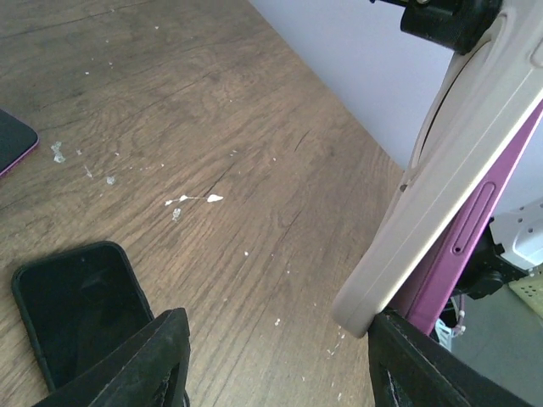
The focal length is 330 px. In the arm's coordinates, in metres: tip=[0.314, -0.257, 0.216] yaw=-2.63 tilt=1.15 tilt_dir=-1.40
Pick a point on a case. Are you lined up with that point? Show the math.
Case: at (462, 144)
Spot straight below the gripper: (109, 390)
Error right in the picture ~ 0.014 m
Error up in the picture ~ 0.033 m
Picture right, in the arm's axes = (cos(yaw), sin(yaw)) = (cos(-2.63), sin(-2.63)) = (-0.872, -0.490)
Picture up, in the arm's axes = (-sin(yaw), cos(yaw)) = (0.490, -0.872)
Move = error right * picture right + error up * picture up = 0.014 * (-0.872, -0.490) + 0.033 * (0.490, -0.872) = (0.004, -0.036) m
New position = tip + move = (0.314, -0.257) + (0.004, -0.036) = (0.318, -0.293) m
Length of the move = sqrt(0.004**2 + (-0.036)**2) = 0.036 m
Lined up (within 0.02 m)? 0.036 >= 0.02, so no
